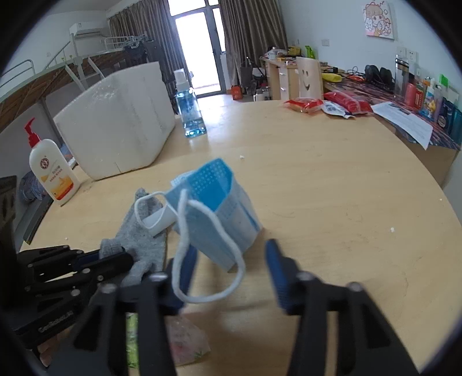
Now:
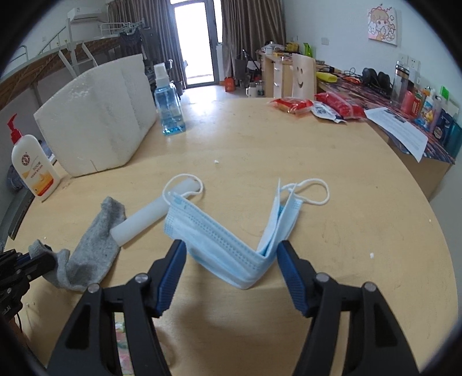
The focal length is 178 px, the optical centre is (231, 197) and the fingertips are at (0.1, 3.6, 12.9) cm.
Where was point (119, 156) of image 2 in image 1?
[144, 157]
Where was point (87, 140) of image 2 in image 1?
[111, 141]
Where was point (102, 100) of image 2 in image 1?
[128, 102]
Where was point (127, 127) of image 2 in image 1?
[151, 129]
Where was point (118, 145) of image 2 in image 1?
[144, 146]
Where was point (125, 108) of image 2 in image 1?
[148, 111]
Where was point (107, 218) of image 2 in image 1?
[145, 205]
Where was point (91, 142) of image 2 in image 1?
[116, 143]
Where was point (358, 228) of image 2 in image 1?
[377, 207]
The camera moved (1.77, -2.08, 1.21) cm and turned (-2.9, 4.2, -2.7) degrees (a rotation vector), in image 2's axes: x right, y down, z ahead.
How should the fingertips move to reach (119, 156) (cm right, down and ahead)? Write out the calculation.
Match in image 1: (144, 157)
Lens distortion: too large to triangulate
Depth ≈ 22.6 cm
Right of the camera ≈ -17.1 cm
Down from the camera ≈ -6.2 cm
From the fingertips = (right, down, depth) − fingertips = (-17.1, -6.2, 22.6) − (0.1, 3.6, 12.9) = (-17.2, -9.8, 9.7) cm
Between the fingers? no
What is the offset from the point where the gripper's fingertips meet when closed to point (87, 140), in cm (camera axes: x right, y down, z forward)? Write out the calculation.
Match in image 1: (111, 141)
Lens distortion: too large to triangulate
Depth ≈ 19.1 cm
Right of the camera ≈ -21.8 cm
Down from the camera ≈ -8.6 cm
From the fingertips = (right, down, depth) − fingertips = (-21.8, -8.6, 19.1) − (0.1, 3.6, 12.9) = (-21.9, -12.2, 6.2) cm
Between the fingers? no
